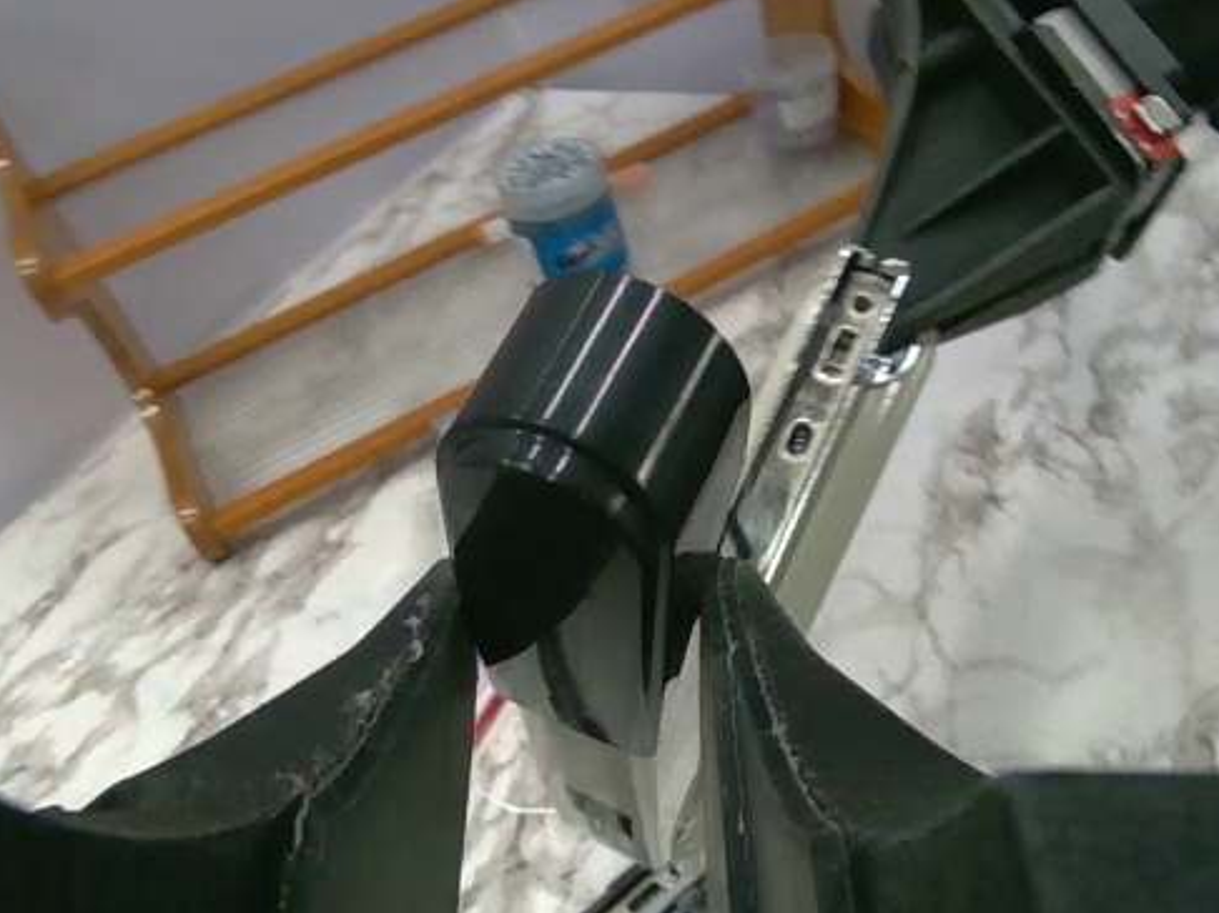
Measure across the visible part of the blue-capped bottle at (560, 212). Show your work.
Real size ≈ 6.1 cm
Edge pixels: (512, 225), (614, 198)
Apparent size = √((614 - 512)² + (225 - 198)²) = 106 px
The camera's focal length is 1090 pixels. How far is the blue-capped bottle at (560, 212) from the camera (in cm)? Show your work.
Depth = focal length × real size / apparent size = 1090 × 6.1 / 106 = 62.7 cm
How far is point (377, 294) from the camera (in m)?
0.73
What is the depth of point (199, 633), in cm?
53.1
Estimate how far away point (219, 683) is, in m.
0.50
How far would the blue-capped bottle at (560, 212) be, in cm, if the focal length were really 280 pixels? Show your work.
Depth = focal length × real size / apparent size = 280 × 6.1 / 106 = 16.1 cm
